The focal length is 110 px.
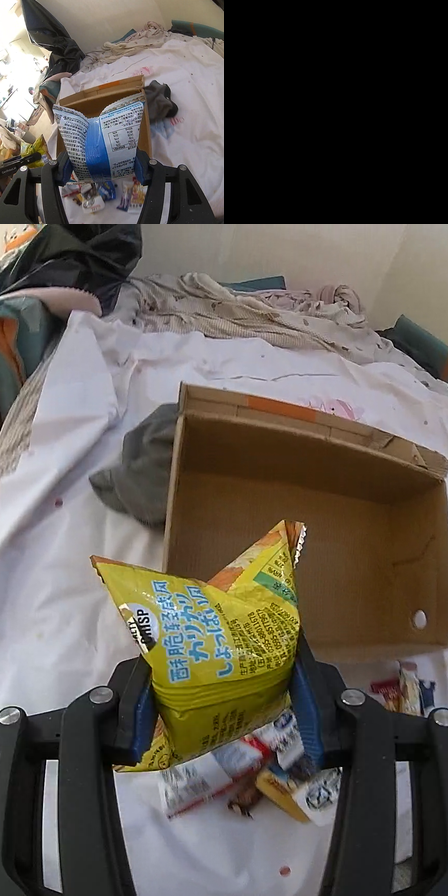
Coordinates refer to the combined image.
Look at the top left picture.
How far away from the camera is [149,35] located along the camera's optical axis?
0.795 metres

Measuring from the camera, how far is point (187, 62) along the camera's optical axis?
455 mm

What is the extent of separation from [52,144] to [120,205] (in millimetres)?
426

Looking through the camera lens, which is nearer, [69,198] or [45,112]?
[69,198]

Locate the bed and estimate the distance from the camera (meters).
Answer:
[193, 120], 0.270 meters

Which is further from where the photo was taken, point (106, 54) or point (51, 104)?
point (106, 54)

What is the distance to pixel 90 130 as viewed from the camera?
96mm

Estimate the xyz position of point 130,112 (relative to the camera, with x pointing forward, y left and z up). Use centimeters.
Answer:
(9.3, -1.6, -0.1)

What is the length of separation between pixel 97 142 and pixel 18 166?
0.178m

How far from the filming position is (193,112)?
0.284 metres

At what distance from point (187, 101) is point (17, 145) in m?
1.820

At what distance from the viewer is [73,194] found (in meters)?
0.242

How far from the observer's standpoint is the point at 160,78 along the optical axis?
46.2 centimetres

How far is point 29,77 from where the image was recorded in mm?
2281

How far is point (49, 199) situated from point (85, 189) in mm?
259

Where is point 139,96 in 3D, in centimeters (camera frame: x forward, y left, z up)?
(10.0, -2.7, 1.5)

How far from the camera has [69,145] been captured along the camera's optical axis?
8.4cm

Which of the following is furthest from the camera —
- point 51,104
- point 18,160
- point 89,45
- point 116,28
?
point 89,45
